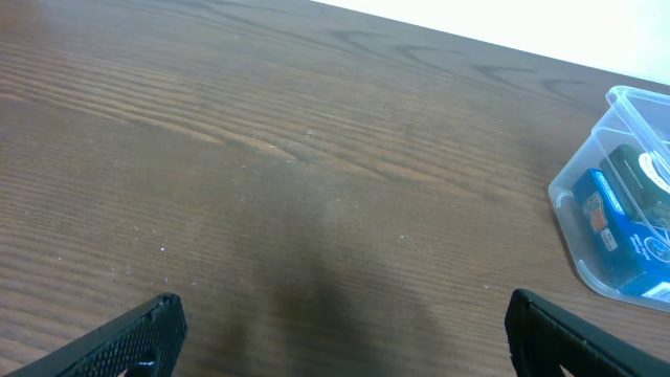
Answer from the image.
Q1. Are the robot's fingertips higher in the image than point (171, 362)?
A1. Yes.

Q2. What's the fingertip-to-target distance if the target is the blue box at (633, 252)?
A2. Estimated at 8.7 in.

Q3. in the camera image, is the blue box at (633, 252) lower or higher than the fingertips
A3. In the camera image, the blue box at (633, 252) appears higher than the fingertips.

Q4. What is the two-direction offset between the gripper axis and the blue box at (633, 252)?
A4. You'd move 7.4 in right and 2.3 in down.

